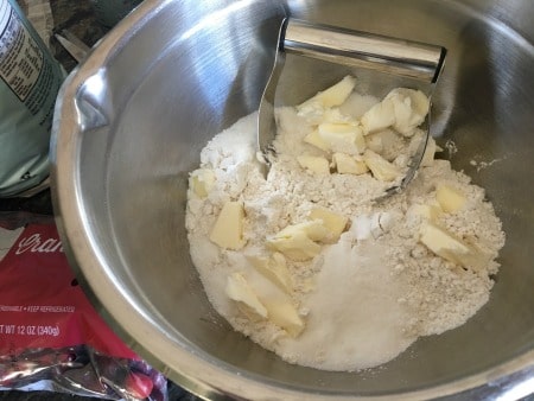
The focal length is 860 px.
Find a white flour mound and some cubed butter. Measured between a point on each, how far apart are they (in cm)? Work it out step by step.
White flour mound: pixel (350, 269), depth ≈ 41.8 cm
Cubed butter: pixel (452, 247), depth ≈ 41.2 cm
Gap in the image plane ≈ 4.9 cm
Depth gap = 41.8 − 41.2 = 0.6 cm
Total distance = √(gap in the image plane² + depth gap²) = √(4.9² + 0.6²) = 4.9 cm
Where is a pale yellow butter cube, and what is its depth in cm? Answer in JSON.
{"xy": [408, 109], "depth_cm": 44.5}
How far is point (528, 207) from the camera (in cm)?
42.2
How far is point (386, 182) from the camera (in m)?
0.446
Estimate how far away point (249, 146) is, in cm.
45.9
